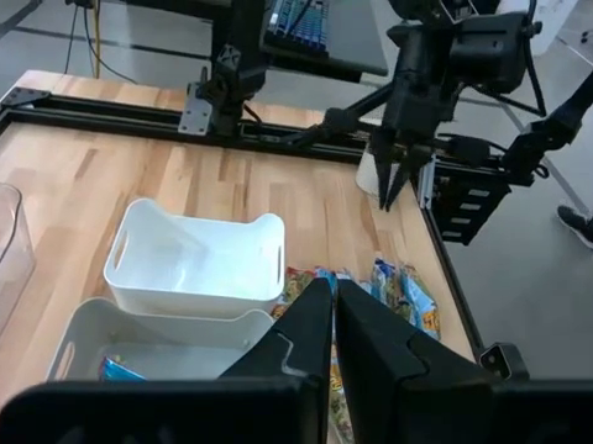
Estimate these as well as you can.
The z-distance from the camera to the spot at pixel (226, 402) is 3.5 cm.
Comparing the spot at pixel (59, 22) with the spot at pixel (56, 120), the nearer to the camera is the spot at pixel (56, 120).
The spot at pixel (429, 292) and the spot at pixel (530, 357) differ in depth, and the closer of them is the spot at pixel (429, 292).
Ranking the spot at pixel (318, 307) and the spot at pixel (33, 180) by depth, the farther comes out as the spot at pixel (33, 180).
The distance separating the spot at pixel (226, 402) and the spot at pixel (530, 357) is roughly 183.8 cm.
